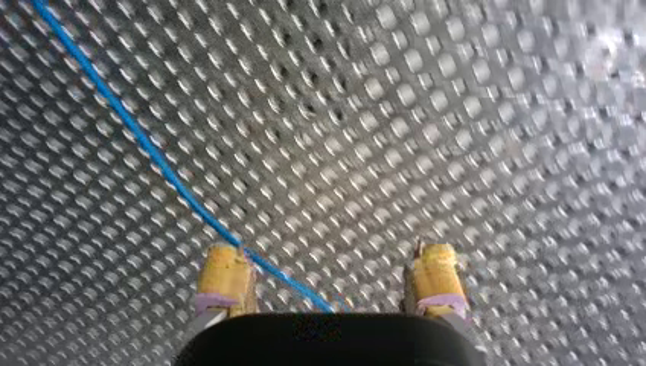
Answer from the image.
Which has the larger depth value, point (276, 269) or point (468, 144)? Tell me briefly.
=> Point (276, 269) is farther.
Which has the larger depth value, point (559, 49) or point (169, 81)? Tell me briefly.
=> Point (169, 81) is farther.
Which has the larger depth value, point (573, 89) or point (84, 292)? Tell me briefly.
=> Point (84, 292) is farther.
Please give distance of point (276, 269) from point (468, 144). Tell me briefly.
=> 6.3 in or so.
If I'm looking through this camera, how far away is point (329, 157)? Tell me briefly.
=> Approximately 11.9 in.
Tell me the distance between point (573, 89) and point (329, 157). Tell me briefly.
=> Best guess: 5.8 in.
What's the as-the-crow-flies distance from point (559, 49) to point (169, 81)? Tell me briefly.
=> About 9.3 in apart.
